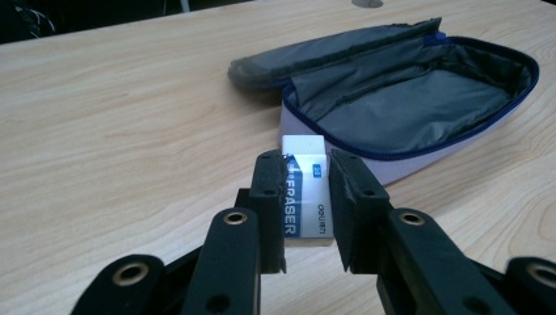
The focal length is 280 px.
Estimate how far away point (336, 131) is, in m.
0.237
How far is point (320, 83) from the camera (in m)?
0.250
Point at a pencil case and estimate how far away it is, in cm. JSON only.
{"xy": [401, 89], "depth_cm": 27.6}
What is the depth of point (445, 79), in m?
0.286
